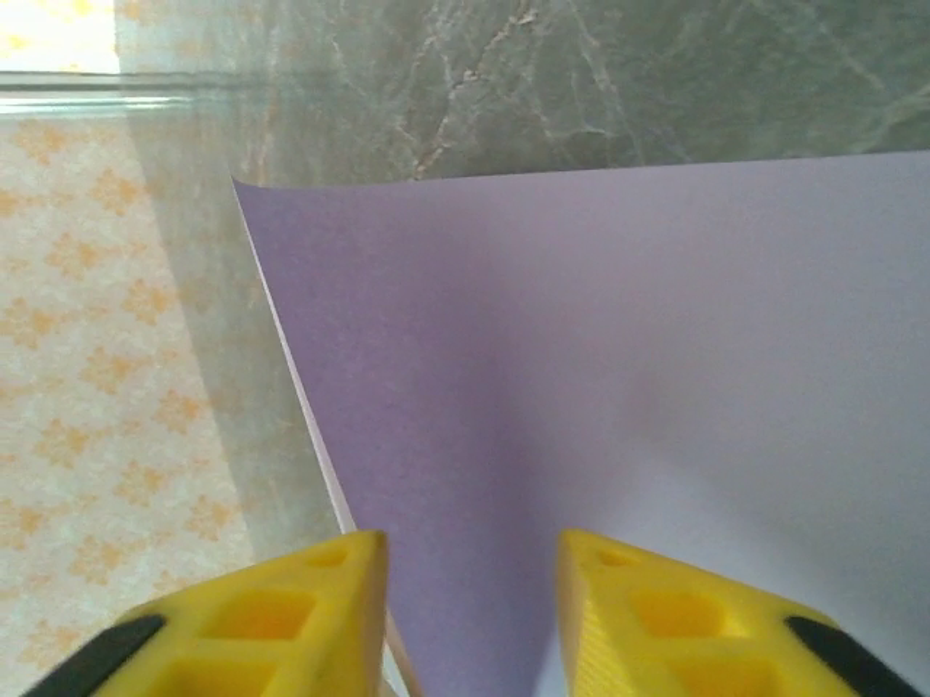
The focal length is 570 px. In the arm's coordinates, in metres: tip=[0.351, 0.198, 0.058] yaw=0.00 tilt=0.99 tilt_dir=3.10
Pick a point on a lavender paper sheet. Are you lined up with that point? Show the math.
Lavender paper sheet: pixel (666, 359)
Where the gripper would land if it went straight down: (637, 477)
Offset right in the picture ≈ 0.005 m
Offset up in the picture ≈ 0.029 m
Picture right, in the arm's axes = (cos(yaw), sin(yaw)) = (cos(0.00), sin(0.00)) = (1.000, 0.000)
Picture up, in the arm's axes = (-sin(yaw), cos(yaw)) = (0.000, 1.000)
Move = offset right × picture right + offset up × picture up = 0.005 × (1.000, 0.000) + 0.029 × (0.000, 1.000) = (0.005, 0.029) m
Target = tip + move = (0.351, 0.198) + (0.005, 0.029) = (0.356, 0.227) m
Length of the move = √(0.005² + 0.029²) = 0.029 m
Lined up (within 0.02 m)? 0.029 ≥ 0.02, so no
